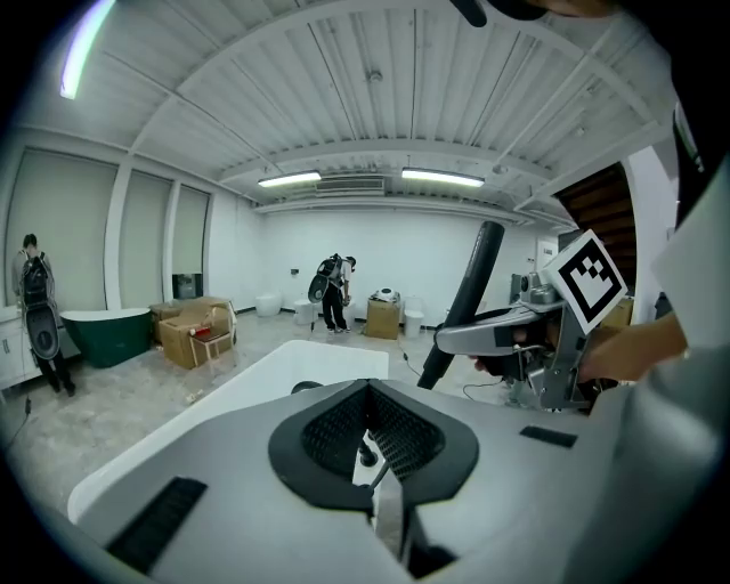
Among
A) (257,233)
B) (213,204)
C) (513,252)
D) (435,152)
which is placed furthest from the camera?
(257,233)

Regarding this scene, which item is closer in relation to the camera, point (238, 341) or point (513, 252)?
point (238, 341)

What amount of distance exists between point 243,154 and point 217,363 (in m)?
3.259

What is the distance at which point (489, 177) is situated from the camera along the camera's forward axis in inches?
89.06

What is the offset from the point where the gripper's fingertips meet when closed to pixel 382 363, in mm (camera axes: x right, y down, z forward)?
(111, 423, 1011)

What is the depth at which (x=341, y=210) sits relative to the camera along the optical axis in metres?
3.824

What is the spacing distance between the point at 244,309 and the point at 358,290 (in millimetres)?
3011

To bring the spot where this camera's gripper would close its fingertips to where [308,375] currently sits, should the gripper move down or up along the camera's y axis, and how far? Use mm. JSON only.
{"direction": "down", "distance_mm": 565}

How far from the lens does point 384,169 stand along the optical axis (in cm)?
268.9

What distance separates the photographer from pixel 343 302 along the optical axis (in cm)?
318.2

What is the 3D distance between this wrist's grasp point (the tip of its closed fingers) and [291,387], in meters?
1.330

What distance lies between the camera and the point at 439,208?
316.0 centimetres

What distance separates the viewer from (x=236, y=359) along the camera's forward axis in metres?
1.884

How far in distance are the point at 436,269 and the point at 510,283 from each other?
1.908 meters

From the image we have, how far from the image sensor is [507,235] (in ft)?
10.739

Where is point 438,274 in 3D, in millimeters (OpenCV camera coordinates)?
(1633, -424, 3655)

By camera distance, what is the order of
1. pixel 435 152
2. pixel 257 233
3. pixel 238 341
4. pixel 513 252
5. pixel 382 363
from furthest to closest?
1. pixel 257 233
2. pixel 513 252
3. pixel 238 341
4. pixel 435 152
5. pixel 382 363

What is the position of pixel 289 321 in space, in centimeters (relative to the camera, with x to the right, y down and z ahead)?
(-170.7, 62.6, 367.0)

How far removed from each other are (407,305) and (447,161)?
2757mm

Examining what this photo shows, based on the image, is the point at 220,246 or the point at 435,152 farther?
the point at 220,246

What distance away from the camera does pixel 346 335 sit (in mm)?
3166

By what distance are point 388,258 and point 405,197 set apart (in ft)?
4.382

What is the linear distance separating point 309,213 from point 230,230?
6.360 ft

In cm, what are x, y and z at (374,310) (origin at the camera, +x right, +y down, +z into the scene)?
(17.3, 31.8, 309.9)

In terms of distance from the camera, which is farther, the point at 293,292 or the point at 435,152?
the point at 293,292

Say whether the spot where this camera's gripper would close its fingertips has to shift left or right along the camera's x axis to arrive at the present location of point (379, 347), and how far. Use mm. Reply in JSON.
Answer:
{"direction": "right", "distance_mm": 228}

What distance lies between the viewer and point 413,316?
326.3cm
